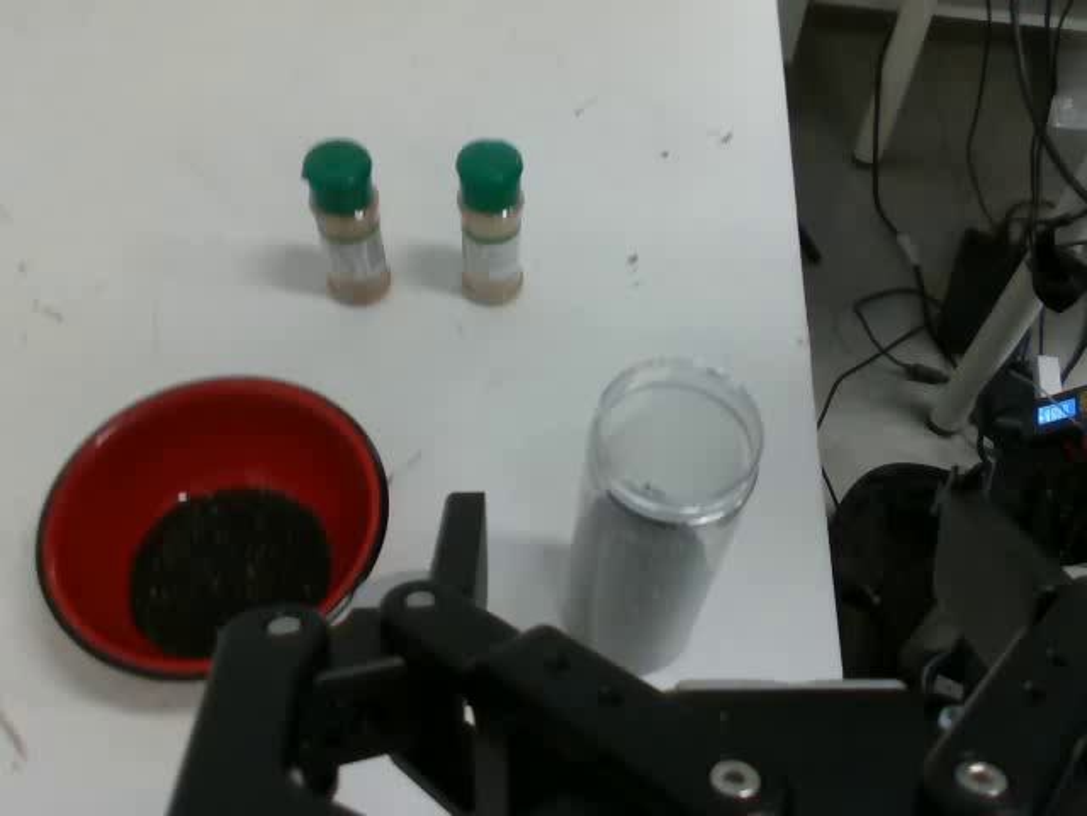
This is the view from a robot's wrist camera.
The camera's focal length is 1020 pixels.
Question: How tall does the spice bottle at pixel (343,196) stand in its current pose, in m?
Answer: 0.101 meters

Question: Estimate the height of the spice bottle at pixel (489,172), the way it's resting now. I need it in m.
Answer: 0.102 meters

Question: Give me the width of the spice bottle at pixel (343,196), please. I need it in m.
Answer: 0.033 meters

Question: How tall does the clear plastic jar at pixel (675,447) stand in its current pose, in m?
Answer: 0.178 meters

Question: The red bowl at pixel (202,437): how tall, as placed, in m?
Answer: 0.060 meters

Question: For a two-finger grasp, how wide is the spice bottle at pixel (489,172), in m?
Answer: 0.032 meters

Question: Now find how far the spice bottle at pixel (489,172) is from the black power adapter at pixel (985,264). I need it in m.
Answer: 0.991 meters

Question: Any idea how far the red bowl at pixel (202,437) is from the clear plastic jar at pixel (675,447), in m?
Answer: 0.269 meters

